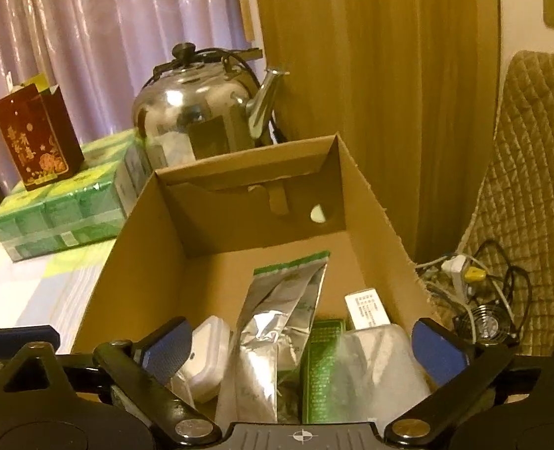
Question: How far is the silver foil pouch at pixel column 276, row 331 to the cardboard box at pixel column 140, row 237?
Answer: 7.2 inches

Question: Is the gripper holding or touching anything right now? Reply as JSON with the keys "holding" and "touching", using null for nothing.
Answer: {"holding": null, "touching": null}

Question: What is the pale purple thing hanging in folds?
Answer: A curtain

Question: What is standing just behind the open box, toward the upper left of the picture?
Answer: It is a shiny metal kettle with a spout.

